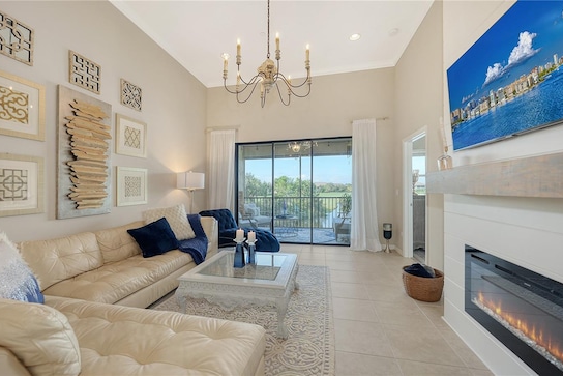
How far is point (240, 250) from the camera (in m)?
2.371
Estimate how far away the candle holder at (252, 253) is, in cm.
247.5
